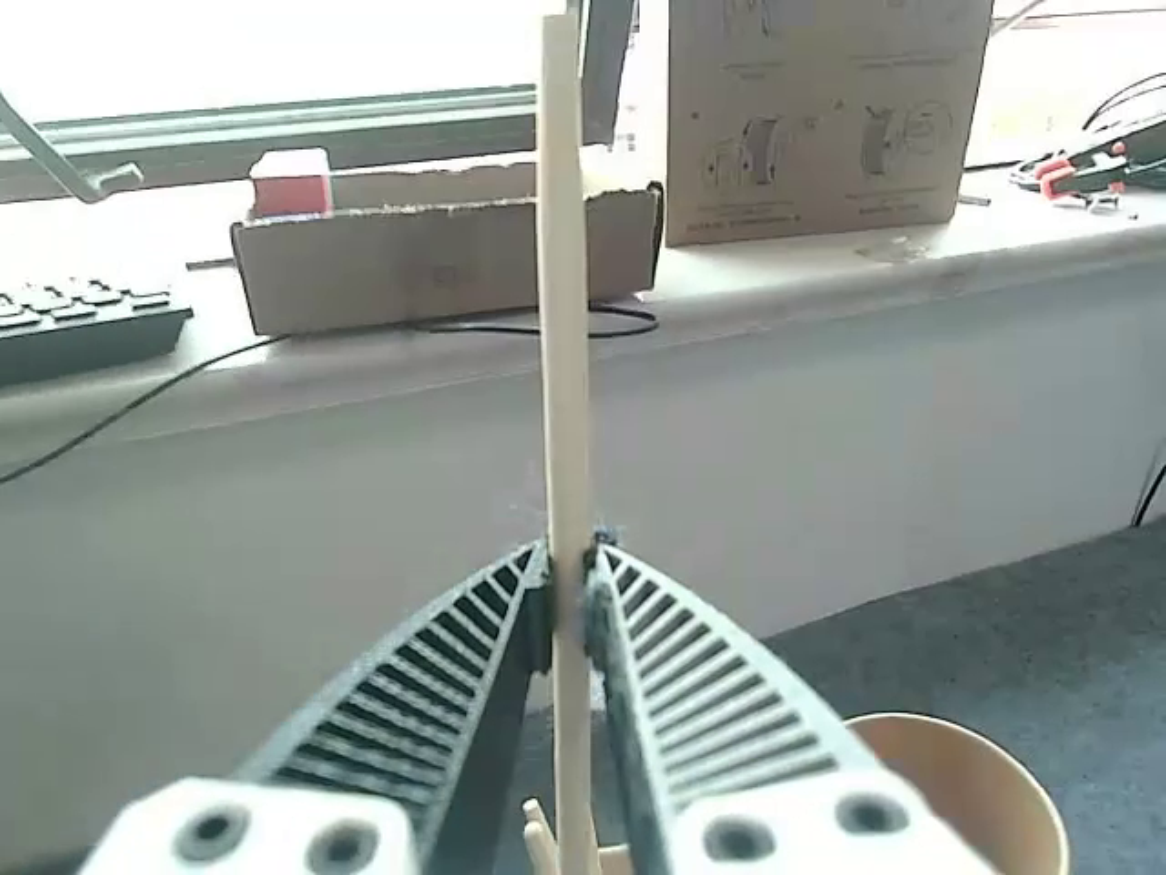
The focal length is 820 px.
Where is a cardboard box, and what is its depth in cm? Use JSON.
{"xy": [815, 113], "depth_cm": 43.7}
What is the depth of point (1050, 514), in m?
0.623
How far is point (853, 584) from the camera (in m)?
0.578
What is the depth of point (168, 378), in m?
0.326
